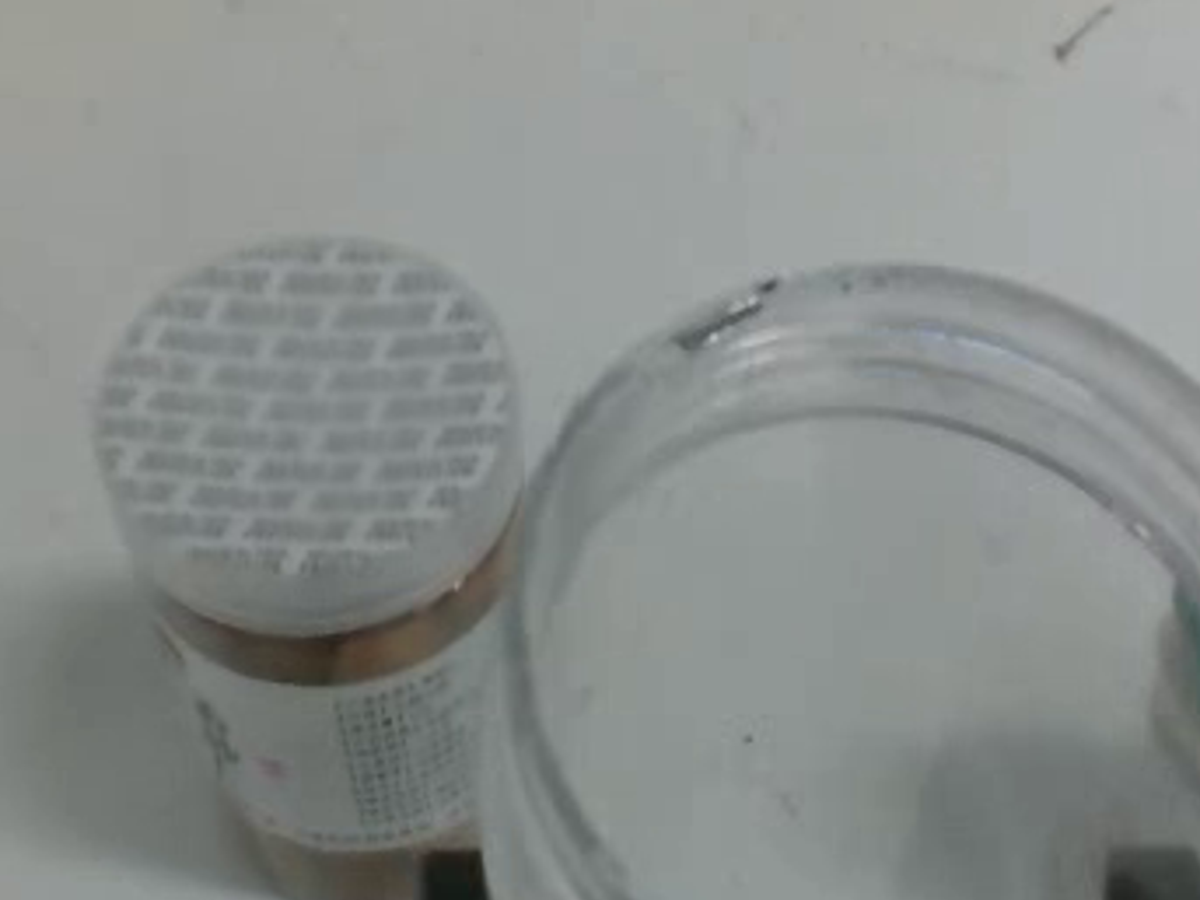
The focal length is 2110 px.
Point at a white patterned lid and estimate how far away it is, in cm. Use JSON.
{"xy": [309, 453], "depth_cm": 30.9}
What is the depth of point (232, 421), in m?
0.312
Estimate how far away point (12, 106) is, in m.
0.505
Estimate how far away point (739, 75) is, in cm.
49.8
